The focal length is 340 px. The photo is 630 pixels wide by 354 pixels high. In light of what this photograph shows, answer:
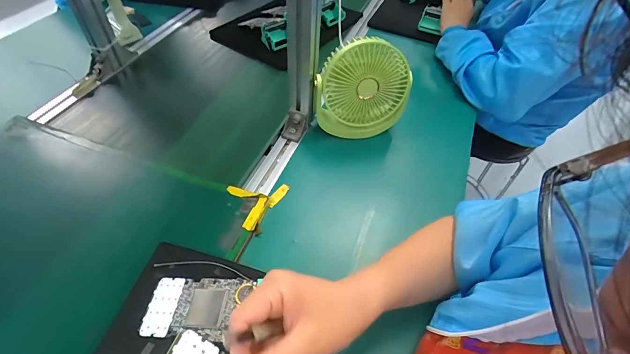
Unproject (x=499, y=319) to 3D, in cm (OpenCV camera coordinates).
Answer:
(14.9, 11.4, 27.2)

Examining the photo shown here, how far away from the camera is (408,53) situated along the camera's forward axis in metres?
0.858

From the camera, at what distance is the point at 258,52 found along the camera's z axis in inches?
31.92

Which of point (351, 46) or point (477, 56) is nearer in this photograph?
point (351, 46)

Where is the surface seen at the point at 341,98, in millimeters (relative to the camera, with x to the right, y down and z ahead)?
(46, -134, 575)

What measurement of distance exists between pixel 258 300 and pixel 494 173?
153.1cm

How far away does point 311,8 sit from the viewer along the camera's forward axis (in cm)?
46.8

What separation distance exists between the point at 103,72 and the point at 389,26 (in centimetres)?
76.3

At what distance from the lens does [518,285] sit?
284 mm

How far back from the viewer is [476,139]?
99.7 cm

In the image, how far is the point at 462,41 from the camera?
743 mm

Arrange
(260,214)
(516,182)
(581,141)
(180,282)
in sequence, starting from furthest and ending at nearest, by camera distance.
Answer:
1. (516,182)
2. (581,141)
3. (260,214)
4. (180,282)

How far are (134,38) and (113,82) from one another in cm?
15.5

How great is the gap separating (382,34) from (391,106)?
0.396 m

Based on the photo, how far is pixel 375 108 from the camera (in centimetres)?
63.0

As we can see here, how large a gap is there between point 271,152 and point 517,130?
0.699m

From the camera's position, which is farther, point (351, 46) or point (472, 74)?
point (472, 74)

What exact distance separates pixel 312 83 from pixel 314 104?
0.165 ft

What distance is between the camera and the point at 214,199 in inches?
20.91

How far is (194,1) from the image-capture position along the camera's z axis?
997mm

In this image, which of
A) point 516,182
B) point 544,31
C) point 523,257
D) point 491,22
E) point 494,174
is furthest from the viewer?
point 494,174

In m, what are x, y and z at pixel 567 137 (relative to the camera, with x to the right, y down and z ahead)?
(0.771, -0.121, 1.032)

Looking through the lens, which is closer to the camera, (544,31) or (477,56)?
(544,31)
